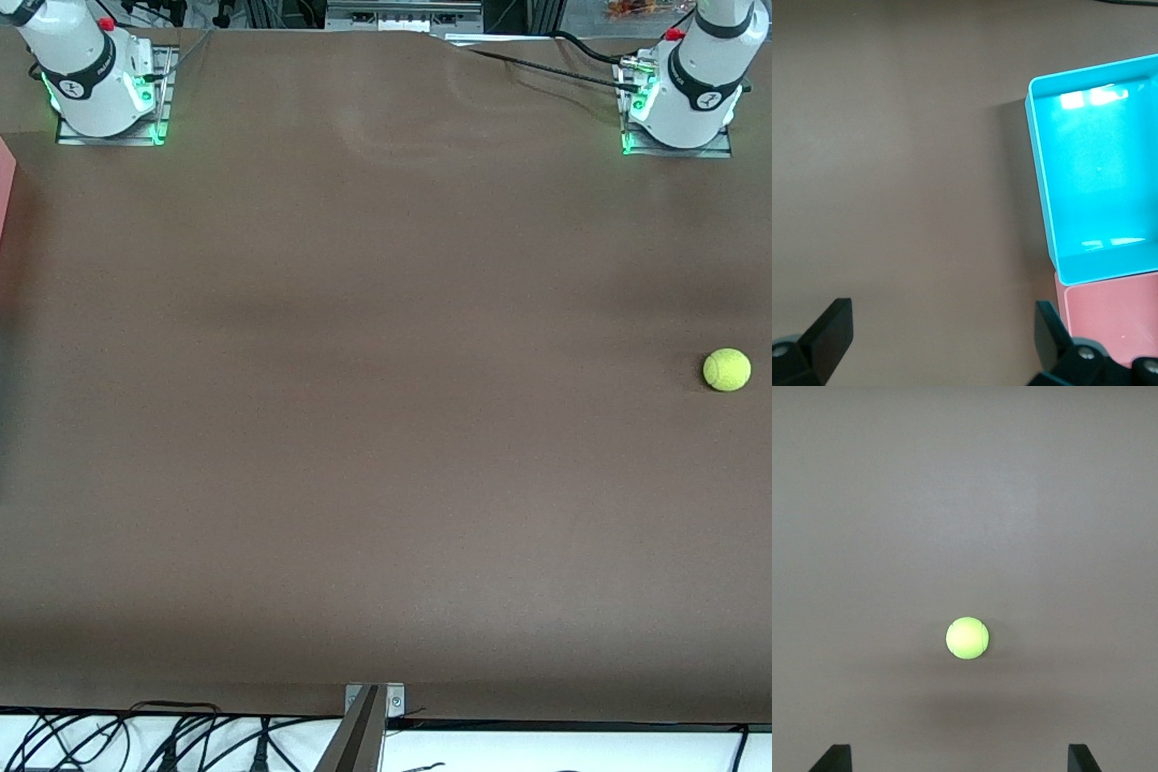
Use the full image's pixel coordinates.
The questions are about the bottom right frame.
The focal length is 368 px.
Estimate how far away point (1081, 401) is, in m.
0.560
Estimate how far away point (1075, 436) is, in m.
0.567
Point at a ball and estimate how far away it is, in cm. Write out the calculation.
Position in the image: (967, 638)
Edge pixels: (945, 638), (989, 638)
Size in pixels = 989 - 945 = 44 px
True size ≈ 6.7 cm
Depth = focal length × true size / size in pixels = 368 × 6.7 / 44 = 56.0 cm
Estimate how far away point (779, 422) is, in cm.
57.8
